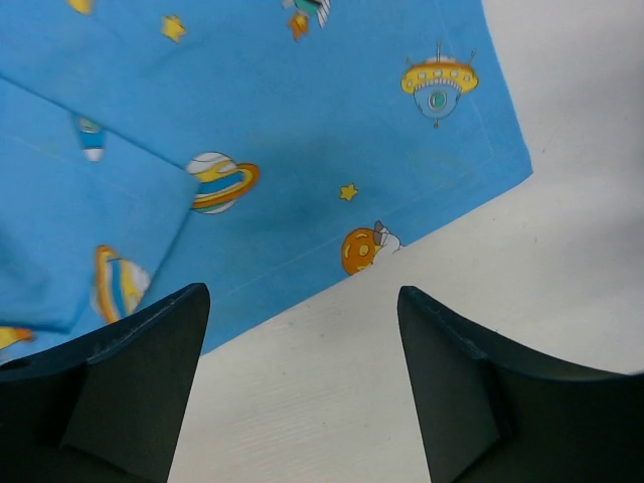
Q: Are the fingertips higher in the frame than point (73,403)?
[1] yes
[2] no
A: 1
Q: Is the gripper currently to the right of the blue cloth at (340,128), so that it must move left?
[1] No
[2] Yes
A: 1
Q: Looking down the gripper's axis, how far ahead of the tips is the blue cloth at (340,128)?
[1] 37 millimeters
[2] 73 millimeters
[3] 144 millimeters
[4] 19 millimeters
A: 3
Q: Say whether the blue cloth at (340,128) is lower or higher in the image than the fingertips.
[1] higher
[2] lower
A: 1
